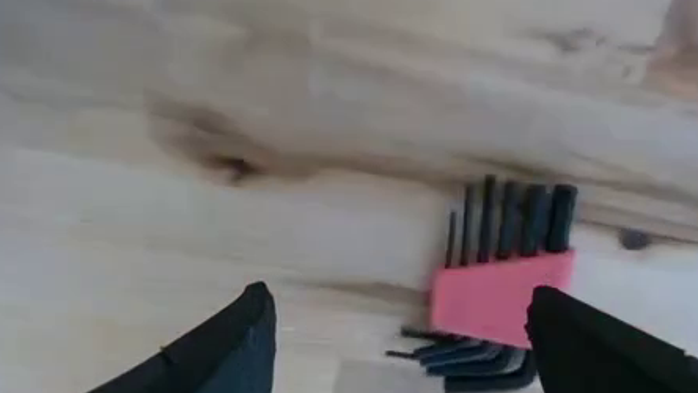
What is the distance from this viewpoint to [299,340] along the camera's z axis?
0.14 m

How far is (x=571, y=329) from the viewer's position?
8.8cm

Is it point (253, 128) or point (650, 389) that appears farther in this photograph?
point (253, 128)

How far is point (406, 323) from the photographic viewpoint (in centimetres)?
13.8

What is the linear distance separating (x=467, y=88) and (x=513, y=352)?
2.88 inches

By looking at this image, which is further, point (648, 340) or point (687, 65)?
point (687, 65)

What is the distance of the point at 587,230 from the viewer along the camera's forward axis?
130 mm

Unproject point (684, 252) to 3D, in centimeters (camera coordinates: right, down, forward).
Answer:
(8.9, 1.5, 13.1)

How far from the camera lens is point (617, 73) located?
0.392 ft

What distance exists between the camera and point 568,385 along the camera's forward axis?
0.09 meters

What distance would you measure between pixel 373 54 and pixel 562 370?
7.8 cm

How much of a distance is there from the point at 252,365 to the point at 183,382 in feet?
0.06

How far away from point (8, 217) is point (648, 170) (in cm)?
16.1

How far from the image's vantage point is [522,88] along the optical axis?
0.12 meters

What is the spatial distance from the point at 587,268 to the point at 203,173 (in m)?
0.10

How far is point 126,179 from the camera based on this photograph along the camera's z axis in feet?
0.42

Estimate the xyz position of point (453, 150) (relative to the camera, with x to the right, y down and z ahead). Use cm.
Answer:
(2.6, -1.1, 12.5)

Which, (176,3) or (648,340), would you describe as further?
(176,3)

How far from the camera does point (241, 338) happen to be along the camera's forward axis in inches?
3.06

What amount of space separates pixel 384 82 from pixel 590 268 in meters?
0.07

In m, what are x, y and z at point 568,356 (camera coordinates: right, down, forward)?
(0.040, 0.029, 0.089)
